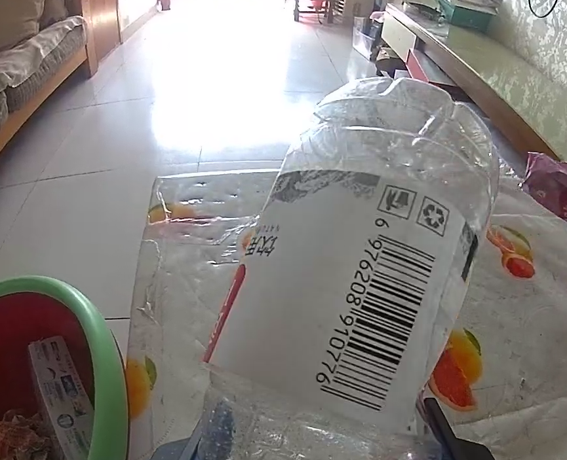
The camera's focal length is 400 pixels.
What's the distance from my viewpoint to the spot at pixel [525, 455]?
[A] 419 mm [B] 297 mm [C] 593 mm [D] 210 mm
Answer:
D
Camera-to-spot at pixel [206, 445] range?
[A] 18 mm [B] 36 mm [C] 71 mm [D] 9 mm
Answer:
C
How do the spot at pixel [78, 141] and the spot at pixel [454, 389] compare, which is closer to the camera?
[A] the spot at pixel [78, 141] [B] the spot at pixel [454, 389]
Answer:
B
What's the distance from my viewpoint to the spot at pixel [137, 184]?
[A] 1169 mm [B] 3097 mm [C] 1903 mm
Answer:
A
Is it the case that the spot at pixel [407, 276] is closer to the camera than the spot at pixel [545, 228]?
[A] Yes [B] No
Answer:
A
